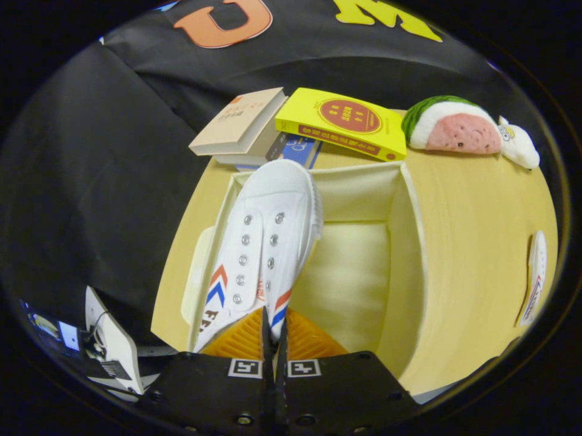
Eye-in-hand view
From the viewpoint of this photo, the spot at [303, 348] is 81 millimeters away.
The yellow book at [341, 122] lies at roughly 345 millimeters from the camera.
The distance from the camera to the spot at [230, 85] is 539 millimeters.
In this photo, of the spot at [158, 118] and the open cream storage box at [402, 254], the more distant one is the spot at [158, 118].
Seen from the camera, the spot at [322, 116] lies at a depth of 351 millimeters.
The Euclidean distance from the open cream storage box at [402, 254] to the yellow book at [341, 122] measures 311 millimeters.
Of the spot at [288, 119] and the spot at [137, 149], the more remote from the camera is the spot at [137, 149].
